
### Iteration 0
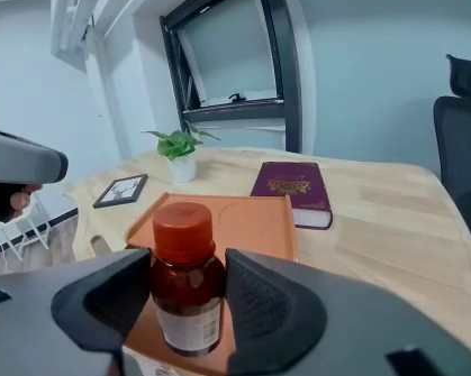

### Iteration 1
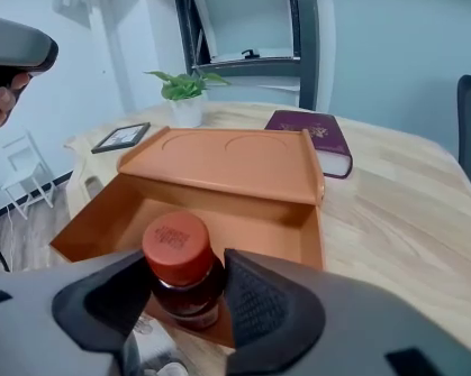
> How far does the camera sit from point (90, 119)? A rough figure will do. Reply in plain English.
It's about 137 cm away.
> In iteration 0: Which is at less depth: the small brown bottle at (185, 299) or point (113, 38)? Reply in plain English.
The closer one is the small brown bottle at (185, 299).
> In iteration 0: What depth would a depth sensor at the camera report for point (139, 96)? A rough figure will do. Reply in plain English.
Depth: 113 cm.
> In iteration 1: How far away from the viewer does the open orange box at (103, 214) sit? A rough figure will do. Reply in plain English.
It's 17 cm away.
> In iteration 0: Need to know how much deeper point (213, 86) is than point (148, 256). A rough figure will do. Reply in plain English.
Roughly 117 cm farther from the camera.
